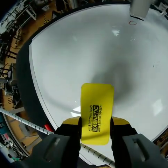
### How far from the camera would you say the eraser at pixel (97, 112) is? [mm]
It's roughly 102 millimetres from the lens.

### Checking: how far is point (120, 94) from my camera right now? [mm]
Approximately 152 millimetres.

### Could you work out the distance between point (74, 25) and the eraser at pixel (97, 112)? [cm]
It comes to 24.9 centimetres.

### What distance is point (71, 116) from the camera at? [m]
Roughly 0.172 metres.

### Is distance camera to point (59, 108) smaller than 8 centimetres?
No.

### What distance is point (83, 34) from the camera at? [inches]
I'd say 6.9 inches.

